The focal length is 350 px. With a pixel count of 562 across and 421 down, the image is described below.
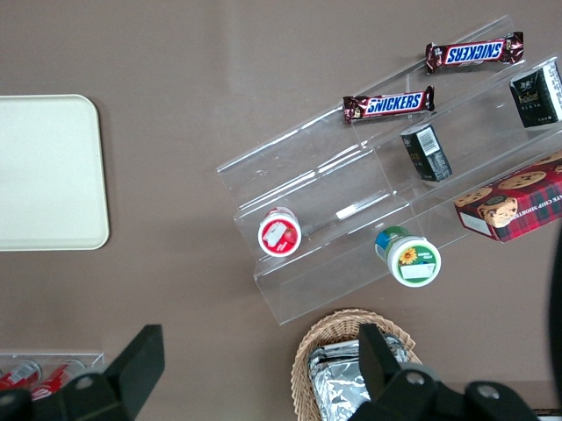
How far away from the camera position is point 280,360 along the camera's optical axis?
625mm

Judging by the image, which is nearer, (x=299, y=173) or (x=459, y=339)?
(x=299, y=173)

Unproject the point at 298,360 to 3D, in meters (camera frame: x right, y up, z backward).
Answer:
(0.020, -0.257, -0.586)

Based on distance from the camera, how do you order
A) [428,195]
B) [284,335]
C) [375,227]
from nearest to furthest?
[428,195]
[375,227]
[284,335]

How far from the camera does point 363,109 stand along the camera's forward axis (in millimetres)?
515

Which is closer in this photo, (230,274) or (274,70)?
(274,70)

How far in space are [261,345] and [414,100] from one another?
0.476 metres

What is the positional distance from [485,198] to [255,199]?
1.069 ft

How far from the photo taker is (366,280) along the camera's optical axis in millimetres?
523

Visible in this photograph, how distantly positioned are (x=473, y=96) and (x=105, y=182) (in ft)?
1.965

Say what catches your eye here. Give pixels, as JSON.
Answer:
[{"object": "cream tray", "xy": [45, 170]}]

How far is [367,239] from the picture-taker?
55.8cm

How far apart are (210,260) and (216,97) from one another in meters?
0.268

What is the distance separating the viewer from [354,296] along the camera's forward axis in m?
0.607

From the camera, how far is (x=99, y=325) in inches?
24.27

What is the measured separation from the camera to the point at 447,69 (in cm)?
53.8

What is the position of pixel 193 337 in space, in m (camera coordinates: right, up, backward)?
(-0.164, -0.229, -0.618)

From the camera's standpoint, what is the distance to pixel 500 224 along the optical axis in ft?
1.174
